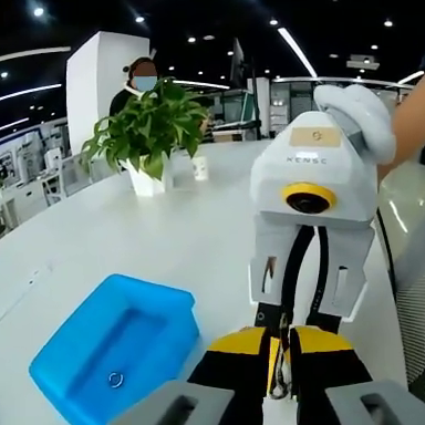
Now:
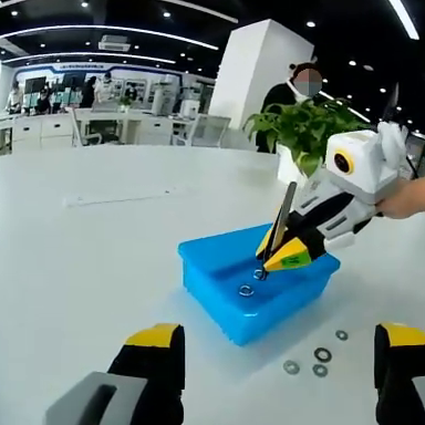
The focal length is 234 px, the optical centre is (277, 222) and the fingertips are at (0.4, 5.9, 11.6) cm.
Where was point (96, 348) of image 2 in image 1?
out of view
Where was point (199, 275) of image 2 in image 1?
[61, 391]
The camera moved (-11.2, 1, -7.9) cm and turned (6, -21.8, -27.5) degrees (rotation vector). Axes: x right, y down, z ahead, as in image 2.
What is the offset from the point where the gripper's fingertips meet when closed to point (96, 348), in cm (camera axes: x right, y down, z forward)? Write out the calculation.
Match in image 1: out of view, so can't triangulate
Depth by eye ≈ 13.6 cm
Right of the camera ≈ -15.9 cm
Down from the camera ≈ 11.0 cm
Offset = (right, down, depth) − fingertips = (-15.9, 11.0, 13.6) − (0.4, 5.9, 11.6) = (-16.3, 5.1, 2.0) cm
Between the fingers? no
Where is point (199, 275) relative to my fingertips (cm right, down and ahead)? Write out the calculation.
Match in image 1: (61, 391)
Lens distortion: too large to triangulate
Depth by eye ≈ 20.6 cm
Right of the camera ≈ -7.3 cm
Down from the camera ≈ 4.9 cm
Offset = (right, down, depth) − fingertips = (-7.3, 4.9, 20.6) − (0.4, 5.9, 11.6) = (-7.7, -1.0, 9.0) cm
Between the fingers? no
